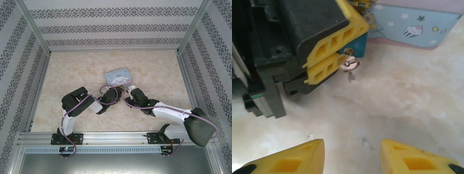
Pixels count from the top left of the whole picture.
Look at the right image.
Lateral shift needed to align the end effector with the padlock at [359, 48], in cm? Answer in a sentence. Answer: I'd say 0.6 cm to the right.
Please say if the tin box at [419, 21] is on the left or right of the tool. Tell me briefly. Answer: Should be right.
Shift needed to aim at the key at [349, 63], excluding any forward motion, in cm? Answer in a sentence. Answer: Translate 0.2 cm to the left and 3.1 cm up.
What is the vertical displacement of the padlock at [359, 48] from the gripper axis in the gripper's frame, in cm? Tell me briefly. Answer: Should be 4.3 cm up.
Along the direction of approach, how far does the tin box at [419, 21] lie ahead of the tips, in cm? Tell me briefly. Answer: Close to 7.9 cm.
